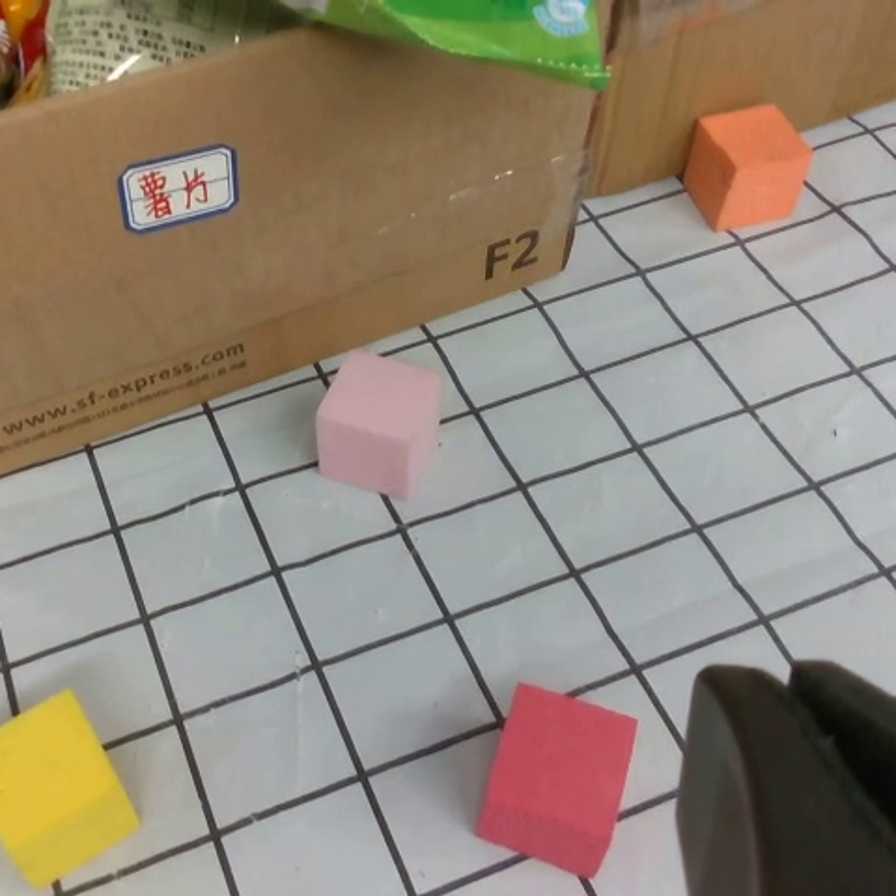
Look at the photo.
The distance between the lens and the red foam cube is 32 cm.
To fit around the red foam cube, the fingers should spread 4 cm.
